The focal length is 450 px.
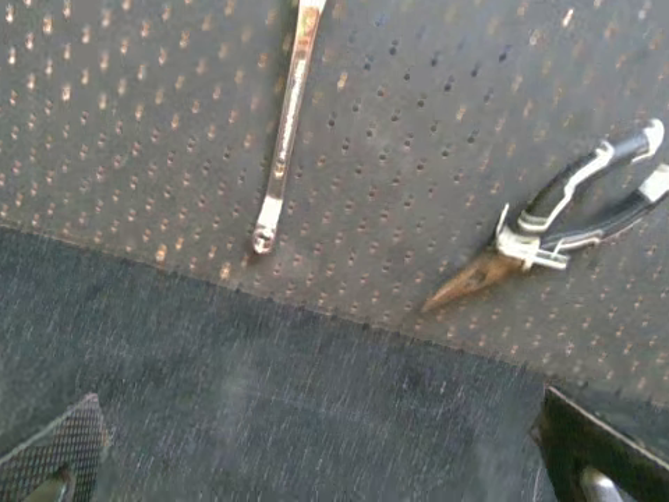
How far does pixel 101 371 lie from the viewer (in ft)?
0.84

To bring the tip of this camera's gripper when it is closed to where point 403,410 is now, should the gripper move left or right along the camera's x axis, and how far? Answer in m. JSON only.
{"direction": "right", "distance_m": 0.049}

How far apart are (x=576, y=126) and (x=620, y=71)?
0.04m

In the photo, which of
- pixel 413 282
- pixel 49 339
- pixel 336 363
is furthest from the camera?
pixel 413 282

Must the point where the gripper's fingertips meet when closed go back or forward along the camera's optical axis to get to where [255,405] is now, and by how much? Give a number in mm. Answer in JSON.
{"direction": "forward", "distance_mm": 171}

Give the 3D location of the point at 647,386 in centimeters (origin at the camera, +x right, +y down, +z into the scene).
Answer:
(24.4, 10.6, 36.3)

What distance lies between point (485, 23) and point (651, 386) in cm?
30.3

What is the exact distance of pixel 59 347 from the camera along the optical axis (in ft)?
0.86

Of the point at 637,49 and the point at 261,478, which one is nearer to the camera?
the point at 261,478

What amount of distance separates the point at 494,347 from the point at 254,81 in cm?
26.4

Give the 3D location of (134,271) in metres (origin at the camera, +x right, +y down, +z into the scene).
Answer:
(-0.154, 0.016, 0.339)

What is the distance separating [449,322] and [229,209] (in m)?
0.19

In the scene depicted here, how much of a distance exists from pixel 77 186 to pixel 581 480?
35.0 centimetres

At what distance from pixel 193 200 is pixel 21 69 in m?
0.14

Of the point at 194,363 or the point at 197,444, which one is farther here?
the point at 194,363

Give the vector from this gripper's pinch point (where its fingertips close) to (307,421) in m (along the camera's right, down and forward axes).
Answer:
(-0.012, 0.066, 0.171)

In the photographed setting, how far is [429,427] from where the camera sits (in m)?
0.29

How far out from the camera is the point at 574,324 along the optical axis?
1.131 feet

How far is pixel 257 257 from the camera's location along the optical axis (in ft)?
1.11

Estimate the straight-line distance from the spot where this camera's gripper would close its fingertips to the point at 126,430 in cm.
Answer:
18.2

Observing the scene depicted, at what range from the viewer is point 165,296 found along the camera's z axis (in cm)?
32.5

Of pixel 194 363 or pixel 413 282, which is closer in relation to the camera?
pixel 194 363

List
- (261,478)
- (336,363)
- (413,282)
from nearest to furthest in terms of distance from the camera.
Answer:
1. (261,478)
2. (336,363)
3. (413,282)

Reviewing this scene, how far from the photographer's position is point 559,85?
279mm

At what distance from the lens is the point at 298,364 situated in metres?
0.30

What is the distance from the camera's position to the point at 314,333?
1.093 ft

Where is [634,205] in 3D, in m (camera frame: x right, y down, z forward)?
(0.182, -0.027, 0.282)
